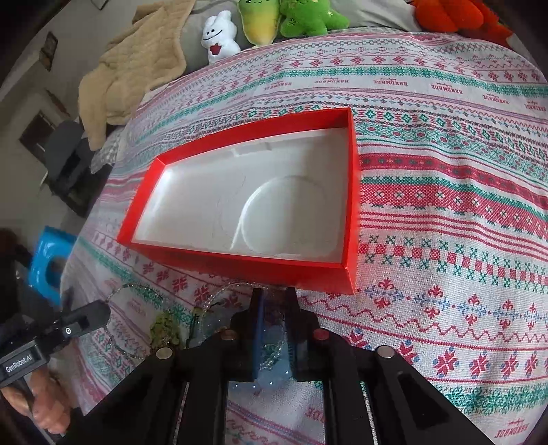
(1) How far does the camera sit from the point at (351, 157) in meters? Digits only.
Solution: 0.084
(2) Could you estimate how far the point at (196, 181) is from the camera in meters? Digits only.
Solution: 0.153
(3) Which is further into the scene, the point at (176, 207) or the point at (315, 216)?
Solution: point at (176, 207)
(4) Please report the distance between the lens and the point at (403, 192). Use meters. Digits only.
Solution: 0.120
(5) What's the distance to the point at (219, 231) from the camera position in meters? Digits only.
Solution: 0.126
(6) Can you tell how far the point at (363, 71) is from the camera in meters? Digits only.
Solution: 0.176
